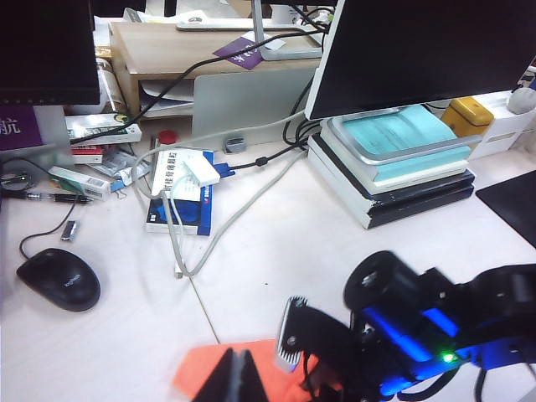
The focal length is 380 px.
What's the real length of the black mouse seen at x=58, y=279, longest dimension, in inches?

4.2in.

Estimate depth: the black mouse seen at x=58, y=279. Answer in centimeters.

46.8cm.

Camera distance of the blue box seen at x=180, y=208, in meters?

0.602m.

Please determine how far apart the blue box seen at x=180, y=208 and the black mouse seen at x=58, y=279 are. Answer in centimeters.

19.6cm.

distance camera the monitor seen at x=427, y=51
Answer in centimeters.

58.2cm.

